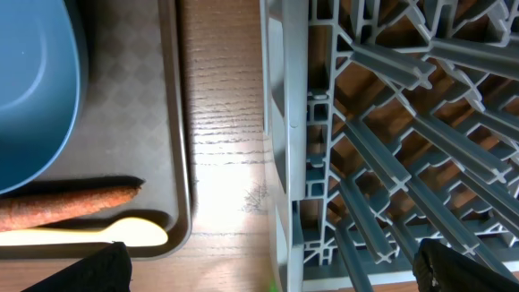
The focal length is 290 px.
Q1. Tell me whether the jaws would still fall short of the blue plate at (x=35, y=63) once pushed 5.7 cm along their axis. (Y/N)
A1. Y

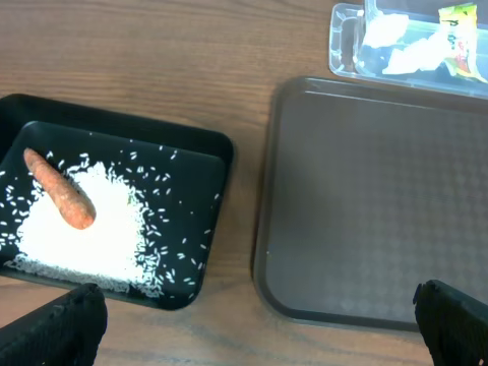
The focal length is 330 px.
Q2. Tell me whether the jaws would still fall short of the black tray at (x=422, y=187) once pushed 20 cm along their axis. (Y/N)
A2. Y

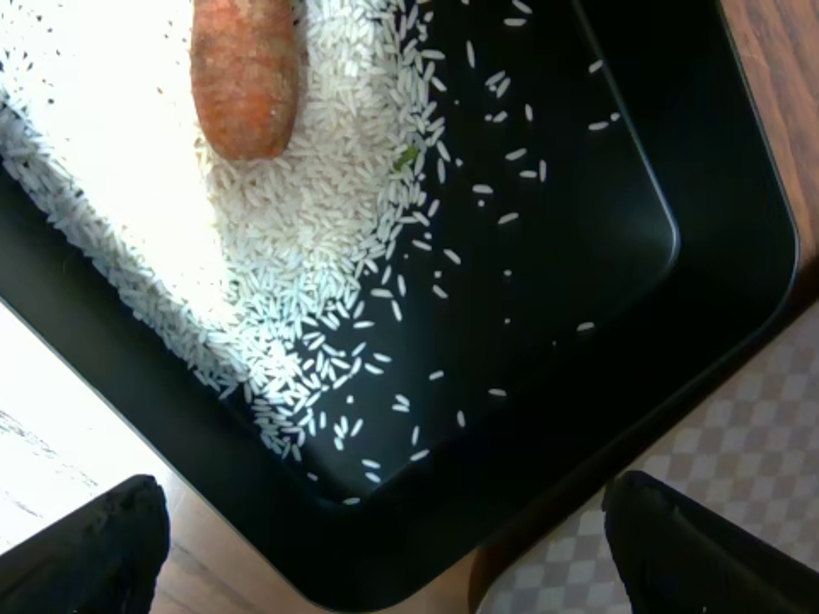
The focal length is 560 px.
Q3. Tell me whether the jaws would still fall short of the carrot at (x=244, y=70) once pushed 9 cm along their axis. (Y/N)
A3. N

